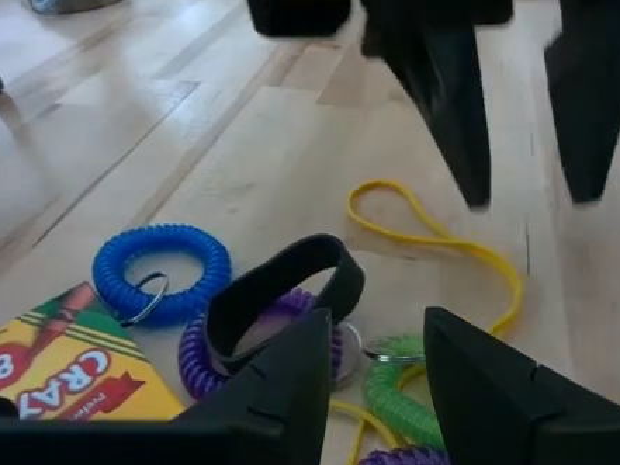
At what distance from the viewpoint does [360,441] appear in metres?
0.123

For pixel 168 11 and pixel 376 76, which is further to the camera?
pixel 168 11

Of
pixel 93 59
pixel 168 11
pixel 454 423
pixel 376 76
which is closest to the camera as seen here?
pixel 454 423

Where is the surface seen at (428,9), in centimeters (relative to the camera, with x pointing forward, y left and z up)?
(13.1, -3.4, 6.5)

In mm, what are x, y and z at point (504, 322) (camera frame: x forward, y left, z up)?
(149, -66, -31)

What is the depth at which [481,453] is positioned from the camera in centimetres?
7.3

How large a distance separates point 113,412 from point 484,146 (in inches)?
5.16

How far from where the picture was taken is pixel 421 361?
0.134m

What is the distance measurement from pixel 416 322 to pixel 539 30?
1.035 feet

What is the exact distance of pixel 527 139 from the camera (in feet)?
0.780

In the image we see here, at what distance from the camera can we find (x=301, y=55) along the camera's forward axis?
0.347 m

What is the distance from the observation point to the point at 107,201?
22.6cm

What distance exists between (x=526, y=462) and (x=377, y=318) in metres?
0.098

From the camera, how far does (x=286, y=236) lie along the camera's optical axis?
0.195 metres

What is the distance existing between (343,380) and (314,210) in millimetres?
90

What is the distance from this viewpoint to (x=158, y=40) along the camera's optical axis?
394 mm

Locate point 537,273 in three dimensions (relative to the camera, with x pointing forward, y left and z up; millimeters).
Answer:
(167, -87, -16)

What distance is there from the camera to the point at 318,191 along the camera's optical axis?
21.7 cm

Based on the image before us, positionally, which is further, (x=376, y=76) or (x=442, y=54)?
(x=376, y=76)

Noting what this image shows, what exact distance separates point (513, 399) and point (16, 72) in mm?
419

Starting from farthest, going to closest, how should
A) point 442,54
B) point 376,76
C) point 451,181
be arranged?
point 376,76, point 451,181, point 442,54

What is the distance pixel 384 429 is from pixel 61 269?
14.6cm

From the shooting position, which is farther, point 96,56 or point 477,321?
point 96,56
